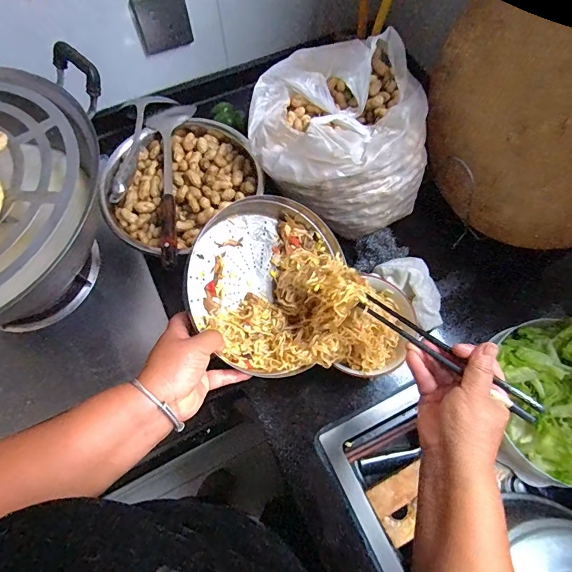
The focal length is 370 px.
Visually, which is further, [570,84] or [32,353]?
[32,353]

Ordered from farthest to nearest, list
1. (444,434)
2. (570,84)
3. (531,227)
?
(531,227) → (570,84) → (444,434)

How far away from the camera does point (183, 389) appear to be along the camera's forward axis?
0.345m

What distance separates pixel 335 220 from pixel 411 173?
128 millimetres

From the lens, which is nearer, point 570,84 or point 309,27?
point 570,84

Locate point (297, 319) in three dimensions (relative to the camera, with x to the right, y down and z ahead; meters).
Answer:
(0.015, 0.044, 0.492)

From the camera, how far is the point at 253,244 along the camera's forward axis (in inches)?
18.98

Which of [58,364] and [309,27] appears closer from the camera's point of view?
[58,364]

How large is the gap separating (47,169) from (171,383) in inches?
11.49

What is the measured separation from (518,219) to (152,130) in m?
0.568

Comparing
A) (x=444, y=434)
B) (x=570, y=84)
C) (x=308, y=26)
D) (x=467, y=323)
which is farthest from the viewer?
(x=308, y=26)

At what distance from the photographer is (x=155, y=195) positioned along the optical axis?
0.563 m

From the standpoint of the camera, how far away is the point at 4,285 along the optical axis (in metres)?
0.372

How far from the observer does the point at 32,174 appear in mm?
425

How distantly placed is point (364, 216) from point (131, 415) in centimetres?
41.3

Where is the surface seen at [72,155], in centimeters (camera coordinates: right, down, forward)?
(-24.8, -15.1, 43.3)

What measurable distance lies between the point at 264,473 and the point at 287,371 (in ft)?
0.554

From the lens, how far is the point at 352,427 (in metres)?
0.535

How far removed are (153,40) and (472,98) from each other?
0.510m

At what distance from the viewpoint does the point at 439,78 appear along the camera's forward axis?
0.563 metres

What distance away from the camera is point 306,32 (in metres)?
0.714

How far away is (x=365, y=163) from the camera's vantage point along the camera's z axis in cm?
48.3

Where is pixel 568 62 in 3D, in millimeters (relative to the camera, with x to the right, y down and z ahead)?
(318, -252, 420)
